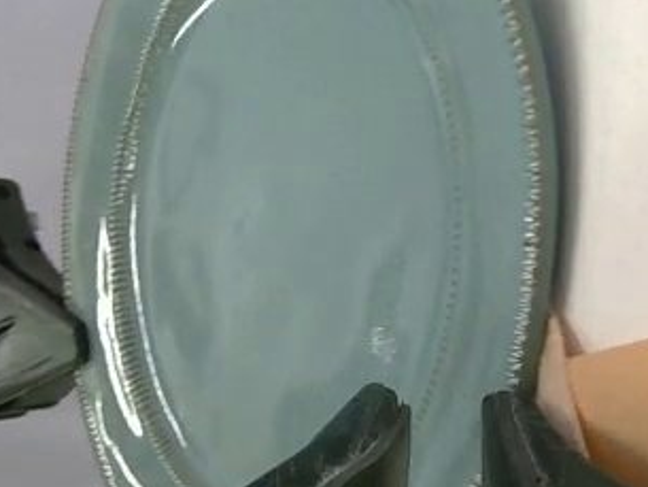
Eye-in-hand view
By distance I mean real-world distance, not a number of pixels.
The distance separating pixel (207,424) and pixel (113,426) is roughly 5.1 cm.
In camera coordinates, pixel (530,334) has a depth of 13.7 cm.
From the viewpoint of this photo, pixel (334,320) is 19.7 cm away.
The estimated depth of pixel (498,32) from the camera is 14.2 cm.
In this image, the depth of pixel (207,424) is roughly 24.5 cm.
